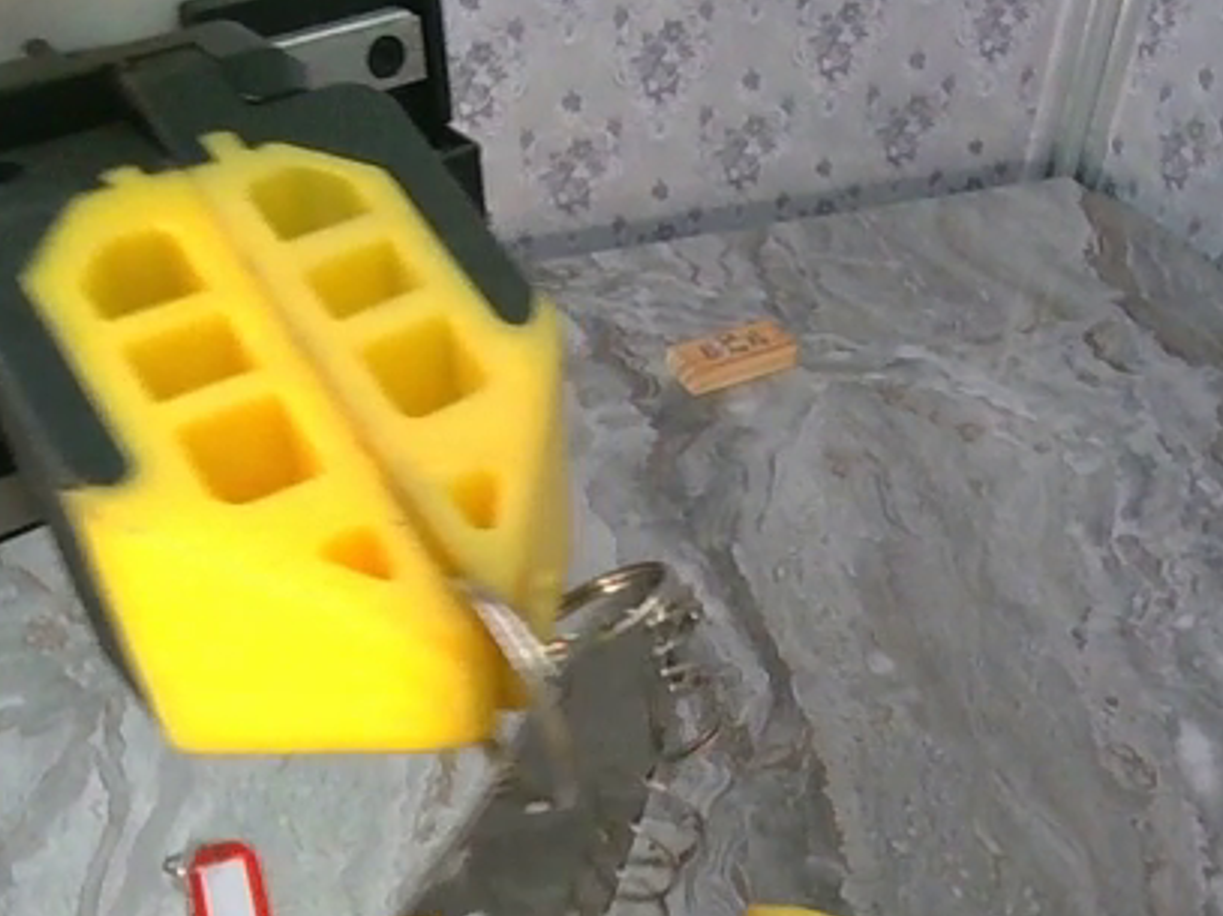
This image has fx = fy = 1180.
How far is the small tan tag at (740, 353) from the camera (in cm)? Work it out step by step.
Actual span ≈ 6.6 cm
Edge pixels: (675, 374), (793, 338)
Apparent span = √((793 - 675)² + (374 - 338)²) = 123 px
Distance from the camera = focal length × actual span / apparent span = 1180 × 6.6 / 123 = 63.3 cm
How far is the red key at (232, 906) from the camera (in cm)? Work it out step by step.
Actual span ≈ 2.4 cm
Edge pixels: (194, 915), (270, 898)
Apparent span = √((270 - 194)² + (915 - 898)²) = 78 px
Distance from the camera = focal length × actual span / apparent span = 1180 × 2.4 / 78 = 36.3 cm
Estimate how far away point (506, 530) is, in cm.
10.5
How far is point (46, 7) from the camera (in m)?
0.139
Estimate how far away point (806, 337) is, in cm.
63.7
